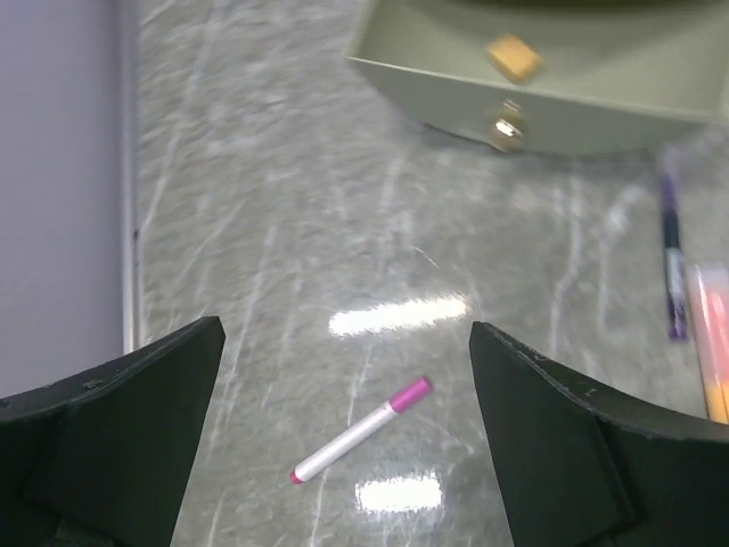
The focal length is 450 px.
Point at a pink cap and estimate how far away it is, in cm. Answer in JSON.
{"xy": [410, 394], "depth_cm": 32.1}
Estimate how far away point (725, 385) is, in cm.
26.9
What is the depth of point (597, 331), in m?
0.305
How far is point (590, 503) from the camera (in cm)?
7.1
